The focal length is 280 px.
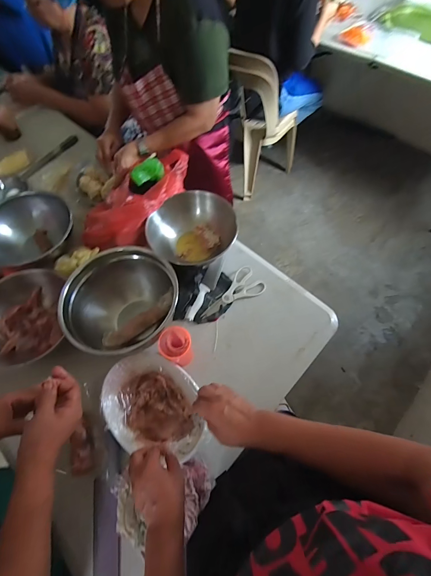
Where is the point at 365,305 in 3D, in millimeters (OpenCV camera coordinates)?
(806, 94, 1493)

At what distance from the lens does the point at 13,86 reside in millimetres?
1147

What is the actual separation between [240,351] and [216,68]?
2.456 feet

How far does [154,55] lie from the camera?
29.63 inches

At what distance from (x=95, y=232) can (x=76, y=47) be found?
3.088 feet

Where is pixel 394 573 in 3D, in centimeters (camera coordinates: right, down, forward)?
(11.1, 17.6, 17.2)

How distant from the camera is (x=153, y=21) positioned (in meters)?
0.707

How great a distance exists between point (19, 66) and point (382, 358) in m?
2.708

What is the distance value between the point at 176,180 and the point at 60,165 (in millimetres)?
518

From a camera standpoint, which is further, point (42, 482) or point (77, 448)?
point (77, 448)

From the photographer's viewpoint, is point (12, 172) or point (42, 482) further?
point (12, 172)

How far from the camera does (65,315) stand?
0.599 m

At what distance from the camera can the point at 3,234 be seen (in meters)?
0.775

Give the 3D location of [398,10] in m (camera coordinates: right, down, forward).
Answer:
(0.907, -1.370, 1.376)

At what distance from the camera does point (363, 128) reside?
1.953 m

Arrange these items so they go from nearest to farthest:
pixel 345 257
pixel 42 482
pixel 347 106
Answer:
1. pixel 42 482
2. pixel 345 257
3. pixel 347 106

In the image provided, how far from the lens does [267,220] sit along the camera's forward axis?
1821 millimetres

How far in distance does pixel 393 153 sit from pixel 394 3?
0.737 meters

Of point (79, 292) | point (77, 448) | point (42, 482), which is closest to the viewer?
point (42, 482)

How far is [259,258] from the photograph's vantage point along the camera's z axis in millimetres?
788

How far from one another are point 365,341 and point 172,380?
3.771 ft

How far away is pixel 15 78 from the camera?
3.824 feet

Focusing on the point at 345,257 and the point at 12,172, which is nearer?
the point at 12,172
